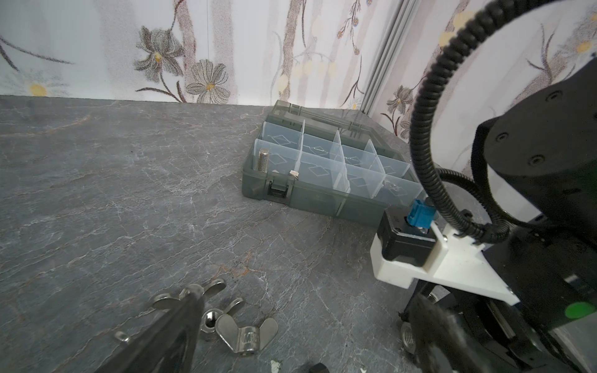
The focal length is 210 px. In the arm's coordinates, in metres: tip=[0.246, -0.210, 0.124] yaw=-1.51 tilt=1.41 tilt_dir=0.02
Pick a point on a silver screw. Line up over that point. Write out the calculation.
Silver screw: at (264, 153)
Going straight down, the gripper lands: below the image
Offset right in the image: about -0.043 m
Offset up in the image: about 0.221 m
Image right, in the arm's axes = (cos(yaw), sin(yaw)) = (cos(-1.51), sin(-1.51)) = (0.061, -0.998)
Image up, in the arm's axes = (-sin(yaw), cos(yaw)) = (0.998, 0.061)
Move = offset right * image right + offset up * image up = -0.043 * (0.061, -0.998) + 0.221 * (0.998, 0.061) = (0.218, 0.056) m
Target = tip + move = (0.246, -0.210) + (0.218, 0.056) = (0.464, -0.154) m
Length of the move = sqrt(0.218^2 + 0.056^2) = 0.225 m
Already lined up (within 0.02 m)? 0.225 >= 0.02, so no
